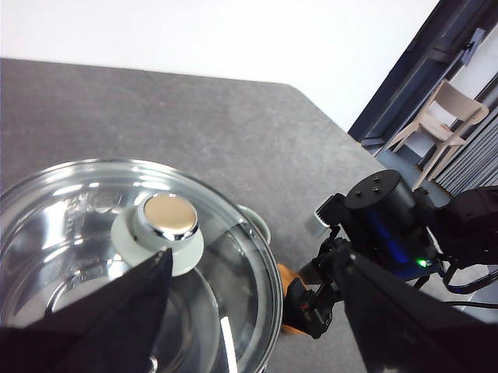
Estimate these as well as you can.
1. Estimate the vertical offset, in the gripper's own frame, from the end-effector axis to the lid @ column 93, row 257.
11.2 cm down
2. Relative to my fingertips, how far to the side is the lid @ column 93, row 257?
15.5 cm left
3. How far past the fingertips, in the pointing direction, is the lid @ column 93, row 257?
18.2 cm
